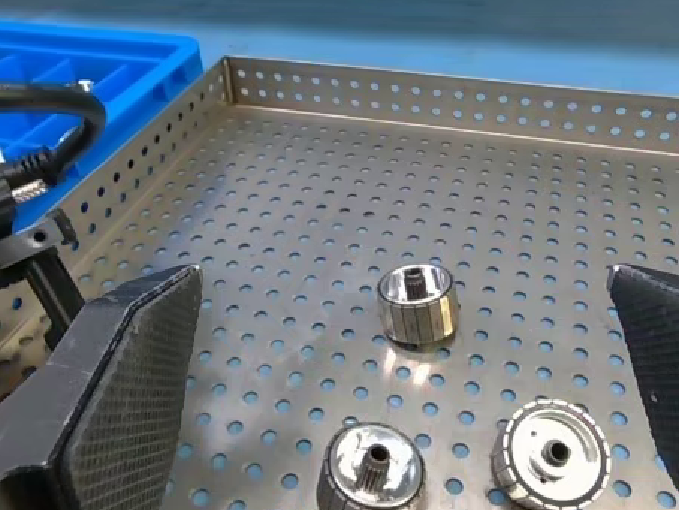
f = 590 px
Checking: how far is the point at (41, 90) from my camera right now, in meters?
0.138 m.
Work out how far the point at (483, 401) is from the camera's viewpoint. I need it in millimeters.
247 mm.
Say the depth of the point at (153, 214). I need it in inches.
13.8 in.
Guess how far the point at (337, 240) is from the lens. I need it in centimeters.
32.6 cm.
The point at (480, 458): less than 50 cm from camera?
Yes.
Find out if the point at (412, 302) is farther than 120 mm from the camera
Yes.
